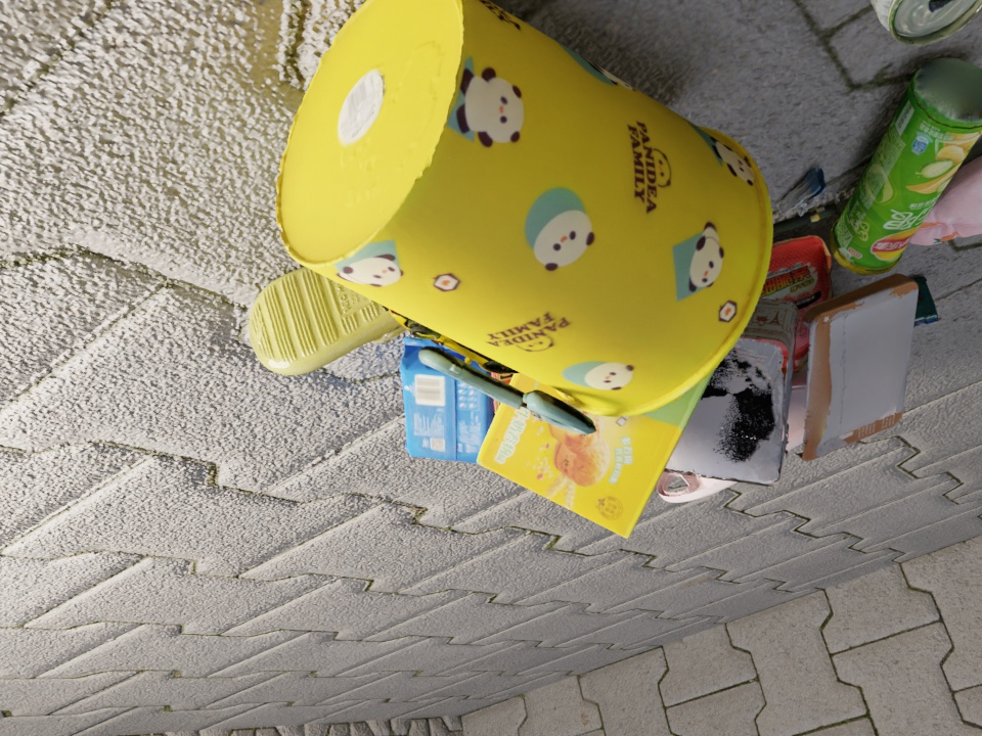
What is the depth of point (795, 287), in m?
0.960
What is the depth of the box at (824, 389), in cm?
91.9
